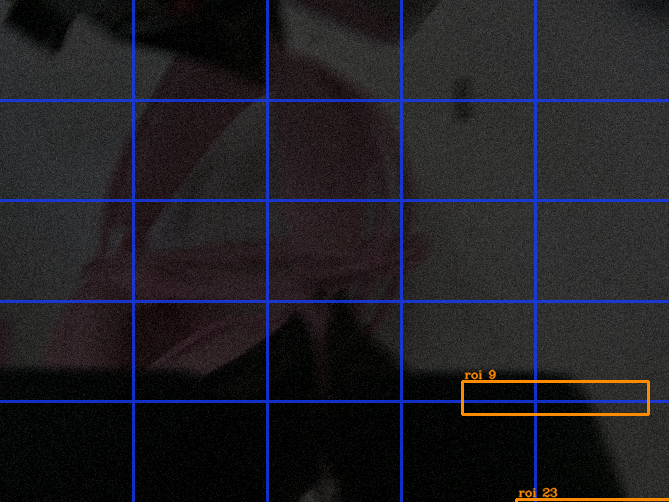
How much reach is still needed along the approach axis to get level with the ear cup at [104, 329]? 0.8 cm
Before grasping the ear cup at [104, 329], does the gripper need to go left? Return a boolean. True
